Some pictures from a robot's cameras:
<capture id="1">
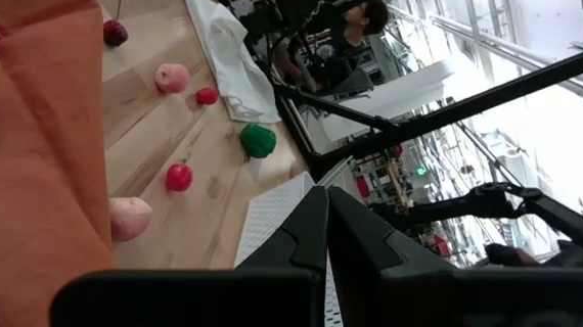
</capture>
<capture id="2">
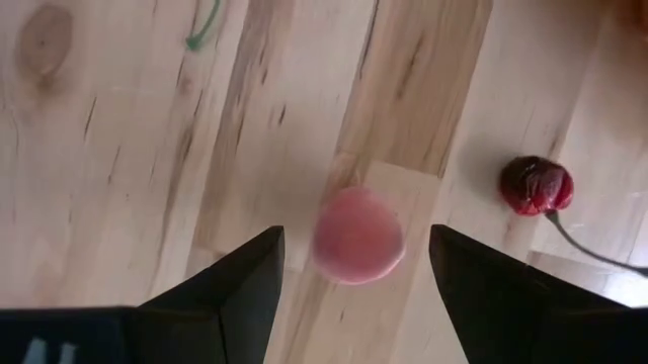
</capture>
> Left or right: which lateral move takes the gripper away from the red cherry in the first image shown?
right
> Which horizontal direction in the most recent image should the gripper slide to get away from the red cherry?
left
